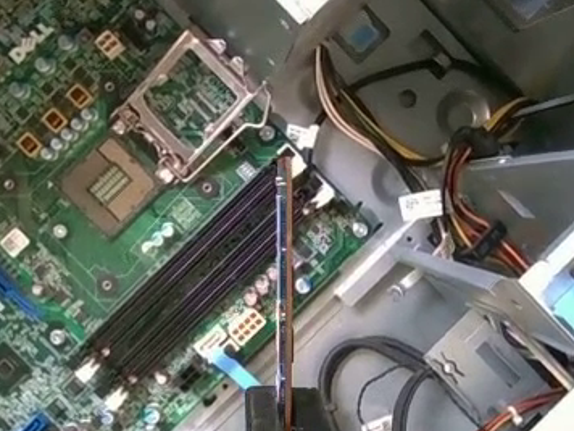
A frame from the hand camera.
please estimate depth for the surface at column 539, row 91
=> I'd estimate 32.8 cm.
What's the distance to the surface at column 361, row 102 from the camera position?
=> About 35.3 cm from the camera.
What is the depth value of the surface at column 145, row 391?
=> Around 34.0 cm.
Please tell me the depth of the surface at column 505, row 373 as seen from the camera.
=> Roughly 31.6 cm from the viewpoint.
